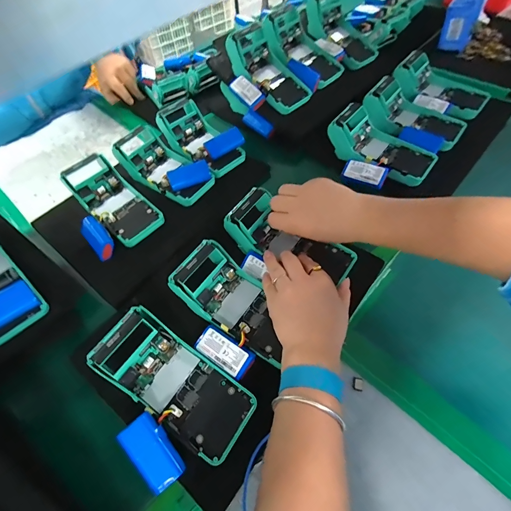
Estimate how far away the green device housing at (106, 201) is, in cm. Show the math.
Edges: (73, 165), (148, 236)
Real span ≈ 16.7 cm
Span in the image = √((148 − 73)² + (236 − 165)²) = 103 px
Focal length ≈ 310 px
Depth = focal length × real span ÷ span in the image = 310 × 16.7 ÷ 103 = 50.3 cm
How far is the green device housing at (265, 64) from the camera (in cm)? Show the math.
Edges: (235, 30), (294, 110)
Real span ≈ 18.6 cm
Span in the image = √((294 − 235)² + (110 − 30)²) = 99 px
Depth = focal length × real span ÷ span in the image = 310 × 18.6 ÷ 99 = 58.2 cm
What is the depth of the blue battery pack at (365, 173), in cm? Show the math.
Edges: (343, 167), (385, 179)
Real span ≈ 7.1 cm
Span in the image = √((385 − 343)² + (179 − 167)²) = 44 px
Depth = focal length × real span ÷ span in the image = 310 × 7.1 ÷ 44 = 50.0 cm
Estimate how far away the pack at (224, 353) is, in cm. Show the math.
Edges: (201, 334), (248, 369)
Real span ≈ 6.6 cm
Span in the image = √((248 − 201)² + (369 − 334)²) = 59 px
Depth = focal length × real span ÷ span in the image = 310 × 6.6 ÷ 59 = 34.7 cm
